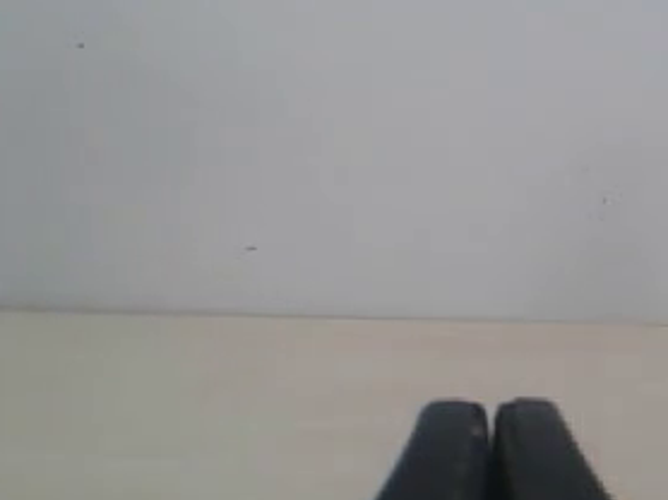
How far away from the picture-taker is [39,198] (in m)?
0.679

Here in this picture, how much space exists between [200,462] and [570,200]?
253 millimetres

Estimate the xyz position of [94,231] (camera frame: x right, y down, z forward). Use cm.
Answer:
(-13.2, -1.1, 68.7)

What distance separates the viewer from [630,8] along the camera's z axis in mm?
621

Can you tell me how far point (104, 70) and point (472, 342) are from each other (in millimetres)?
252

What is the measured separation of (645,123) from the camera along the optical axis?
650mm

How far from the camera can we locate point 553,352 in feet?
2.192

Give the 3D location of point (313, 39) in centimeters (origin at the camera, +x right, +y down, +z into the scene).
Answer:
(-1.1, -11.3, 63.5)

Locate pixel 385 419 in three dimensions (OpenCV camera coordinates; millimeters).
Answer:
(27, 85, 607)

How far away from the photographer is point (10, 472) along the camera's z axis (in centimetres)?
56.8

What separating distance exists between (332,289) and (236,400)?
0.339ft

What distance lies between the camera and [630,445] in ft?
1.894

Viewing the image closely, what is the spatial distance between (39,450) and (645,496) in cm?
28.1

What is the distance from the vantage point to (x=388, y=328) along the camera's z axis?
699 millimetres

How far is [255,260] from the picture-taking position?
693mm

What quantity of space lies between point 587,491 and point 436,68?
0.557 m

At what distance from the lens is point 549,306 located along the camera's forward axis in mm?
701

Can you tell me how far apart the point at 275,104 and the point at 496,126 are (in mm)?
123
